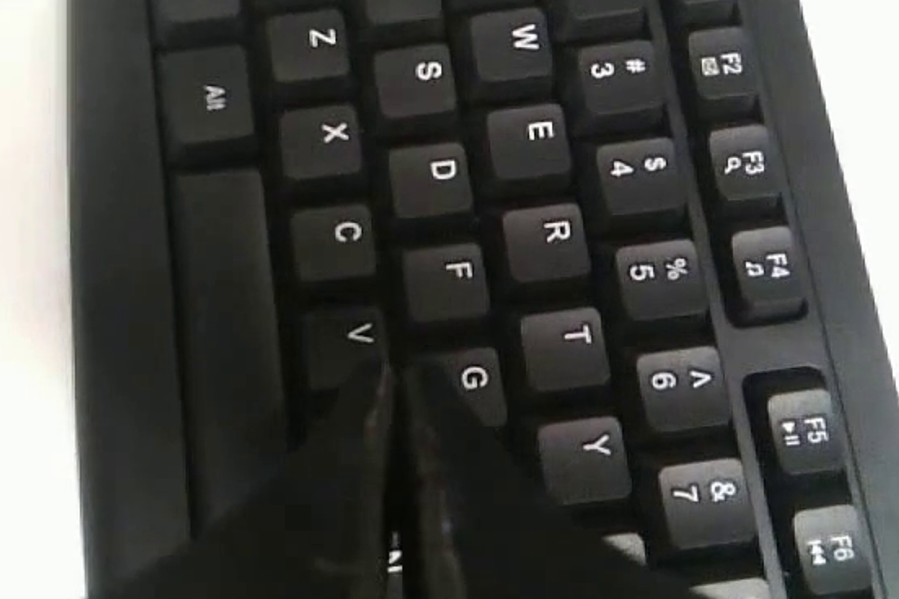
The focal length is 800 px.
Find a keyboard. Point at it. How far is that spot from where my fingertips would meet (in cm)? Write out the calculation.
Where the fingertips would meet: at (398, 464), depth ≈ 12.0 cm
Keyboard: at (492, 131), depth ≈ 14.7 cm
Ahead = object depth - fingertip depth = 14.7 - 12.0 = 2.7 cm
Right of the fingertips ≈ 1.8 cm
Down from the fingertips ≈ -5.4 cm
Straight-line distance = sqrt(ahead^2 + right^2 + down^2) = sqrt(2.7^2 + 1.8^2 + (-5.4)^2) = 6.3 cm
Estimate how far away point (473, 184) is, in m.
0.149
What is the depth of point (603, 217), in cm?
14.6
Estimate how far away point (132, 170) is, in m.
0.149
